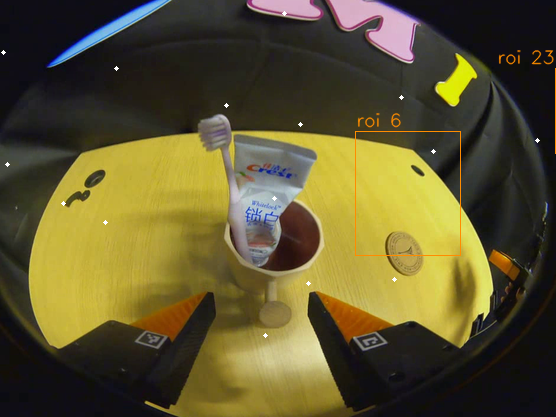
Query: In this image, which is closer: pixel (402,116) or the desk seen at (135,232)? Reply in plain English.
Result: The desk seen at (135,232), I think.
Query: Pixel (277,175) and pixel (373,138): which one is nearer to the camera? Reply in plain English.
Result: Pixel (277,175), it seems.
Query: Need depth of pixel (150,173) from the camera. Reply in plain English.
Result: Roughly 270mm.
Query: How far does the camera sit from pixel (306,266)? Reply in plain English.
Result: It's roughly 129mm from the lens.
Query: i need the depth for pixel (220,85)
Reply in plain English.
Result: It's about 250mm away.
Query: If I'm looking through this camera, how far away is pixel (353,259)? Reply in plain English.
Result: Somewhere near 242mm.
